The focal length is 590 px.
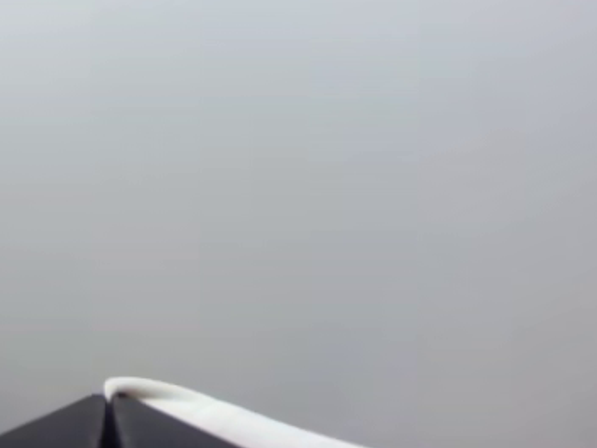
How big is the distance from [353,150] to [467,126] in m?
0.14

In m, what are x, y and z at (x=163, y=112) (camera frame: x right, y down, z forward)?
(-0.123, -0.105, 0.534)

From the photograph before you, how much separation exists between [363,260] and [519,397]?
0.28m

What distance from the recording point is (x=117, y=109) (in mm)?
523

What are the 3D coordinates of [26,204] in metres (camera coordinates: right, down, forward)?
(-0.250, -0.020, 0.500)

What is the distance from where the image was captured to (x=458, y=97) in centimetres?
61.4

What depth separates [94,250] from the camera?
1.703 ft

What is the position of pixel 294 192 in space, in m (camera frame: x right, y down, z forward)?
(-0.004, -0.030, 0.568)

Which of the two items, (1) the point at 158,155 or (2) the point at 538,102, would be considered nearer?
(1) the point at 158,155

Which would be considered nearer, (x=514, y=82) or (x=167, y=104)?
(x=167, y=104)

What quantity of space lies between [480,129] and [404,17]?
5.60 inches

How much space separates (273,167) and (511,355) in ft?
1.17

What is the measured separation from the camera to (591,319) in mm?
681

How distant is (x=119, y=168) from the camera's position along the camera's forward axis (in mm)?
524

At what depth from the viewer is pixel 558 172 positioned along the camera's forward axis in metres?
0.65

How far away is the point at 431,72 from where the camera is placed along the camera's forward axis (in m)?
0.60

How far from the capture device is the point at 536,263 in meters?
0.65

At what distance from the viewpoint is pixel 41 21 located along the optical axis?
0.50 meters

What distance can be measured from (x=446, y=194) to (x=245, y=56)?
0.822 feet

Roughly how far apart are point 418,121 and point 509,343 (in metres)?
0.27

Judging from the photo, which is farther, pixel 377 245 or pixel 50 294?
pixel 377 245
